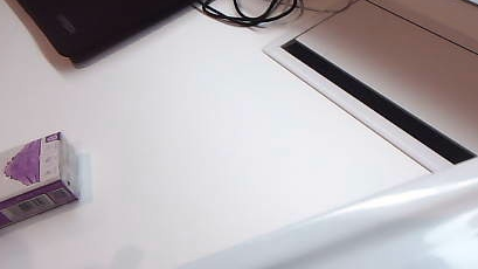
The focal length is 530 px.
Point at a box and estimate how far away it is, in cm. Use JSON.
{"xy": [18, 185], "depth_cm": 35.4}
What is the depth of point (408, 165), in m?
0.346
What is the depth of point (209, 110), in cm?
41.4
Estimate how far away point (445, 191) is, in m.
0.225
